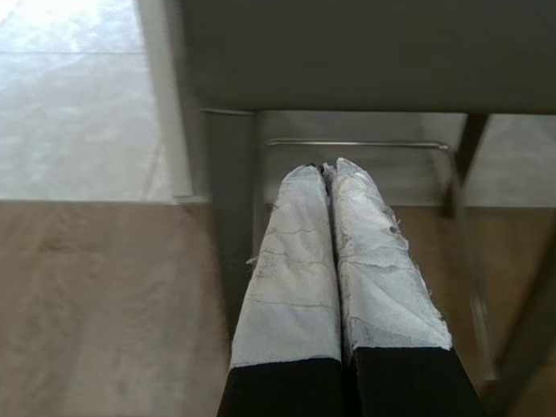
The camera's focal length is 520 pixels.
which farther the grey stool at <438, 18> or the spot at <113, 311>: The spot at <113, 311>.
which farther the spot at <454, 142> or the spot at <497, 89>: The spot at <454, 142>.
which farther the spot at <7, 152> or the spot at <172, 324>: The spot at <7, 152>.
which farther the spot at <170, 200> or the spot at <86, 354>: The spot at <170, 200>.
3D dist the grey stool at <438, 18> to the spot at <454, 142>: 36.6 inches.
